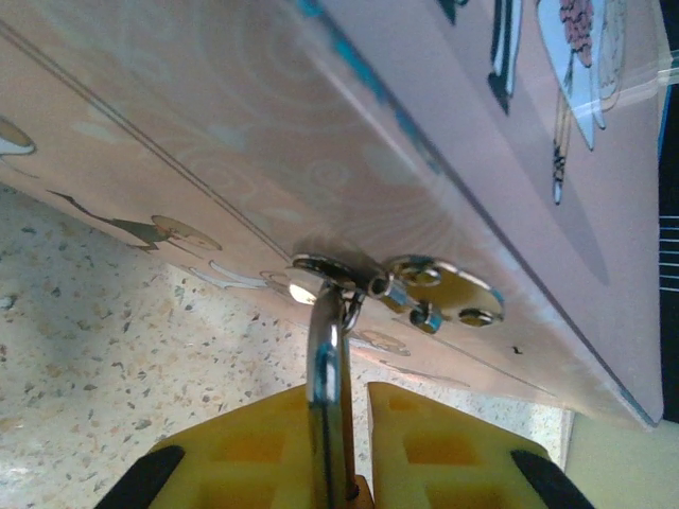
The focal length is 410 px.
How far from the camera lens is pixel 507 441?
0.064m

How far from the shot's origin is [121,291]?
0.119 meters

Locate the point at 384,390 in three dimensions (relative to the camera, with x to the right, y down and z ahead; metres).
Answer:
(0.009, 0.028, 0.083)

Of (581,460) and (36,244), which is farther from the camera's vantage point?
(581,460)

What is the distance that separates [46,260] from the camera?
0.348 feet

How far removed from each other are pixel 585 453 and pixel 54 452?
17.66 inches

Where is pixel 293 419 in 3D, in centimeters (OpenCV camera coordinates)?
(-0.8, 2.9, 7.2)

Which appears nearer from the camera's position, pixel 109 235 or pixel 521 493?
pixel 521 493

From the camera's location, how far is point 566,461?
0.405 m

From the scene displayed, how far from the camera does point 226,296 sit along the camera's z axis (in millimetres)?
142

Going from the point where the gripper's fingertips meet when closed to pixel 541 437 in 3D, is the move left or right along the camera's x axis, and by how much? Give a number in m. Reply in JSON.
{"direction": "right", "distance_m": 0.175}

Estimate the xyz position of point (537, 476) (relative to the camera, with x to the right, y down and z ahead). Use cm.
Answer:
(2.7, 3.0, 5.6)

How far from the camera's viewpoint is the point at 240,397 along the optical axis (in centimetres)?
14.8

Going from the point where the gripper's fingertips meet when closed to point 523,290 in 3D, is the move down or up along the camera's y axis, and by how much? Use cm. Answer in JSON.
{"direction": "up", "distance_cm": 2.9}

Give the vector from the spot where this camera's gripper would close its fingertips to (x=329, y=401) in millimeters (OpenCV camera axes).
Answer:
(-3, -13, -32)

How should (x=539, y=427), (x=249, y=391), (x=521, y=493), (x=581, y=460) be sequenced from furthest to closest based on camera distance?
(x=581, y=460)
(x=539, y=427)
(x=249, y=391)
(x=521, y=493)

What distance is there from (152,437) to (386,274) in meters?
0.107

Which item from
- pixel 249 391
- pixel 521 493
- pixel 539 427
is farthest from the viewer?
pixel 539 427

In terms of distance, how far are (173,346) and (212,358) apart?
0.015 metres

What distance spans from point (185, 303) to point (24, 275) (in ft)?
0.141

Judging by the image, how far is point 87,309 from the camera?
11.3 centimetres

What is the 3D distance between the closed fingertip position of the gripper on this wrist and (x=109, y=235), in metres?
0.079

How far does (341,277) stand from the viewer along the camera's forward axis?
0.067 metres

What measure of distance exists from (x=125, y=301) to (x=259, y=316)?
1.84 inches

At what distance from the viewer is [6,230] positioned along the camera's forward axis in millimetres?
100

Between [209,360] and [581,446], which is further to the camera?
[581,446]

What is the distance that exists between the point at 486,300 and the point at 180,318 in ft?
0.335
